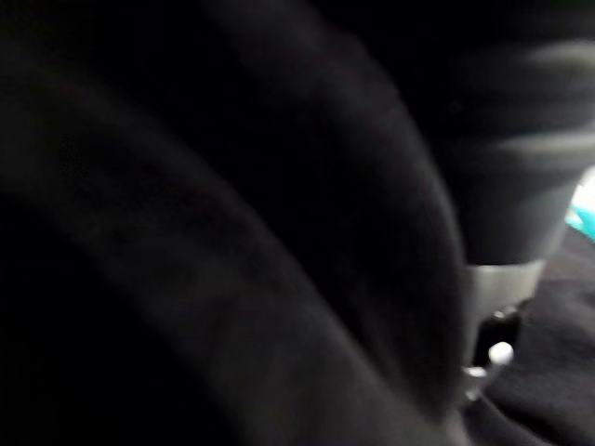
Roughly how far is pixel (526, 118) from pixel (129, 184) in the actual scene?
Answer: ~8.8 cm
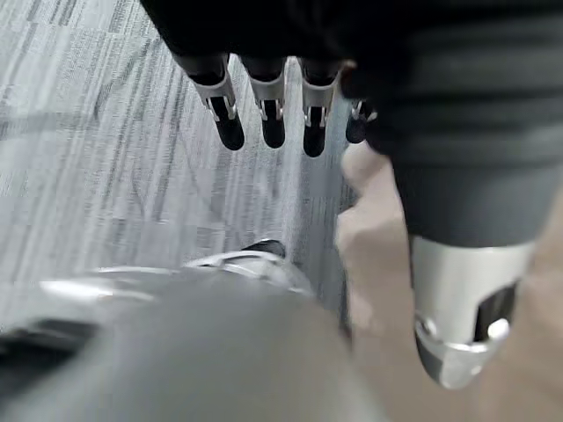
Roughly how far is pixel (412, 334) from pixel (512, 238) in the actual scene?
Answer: ~25.3 cm
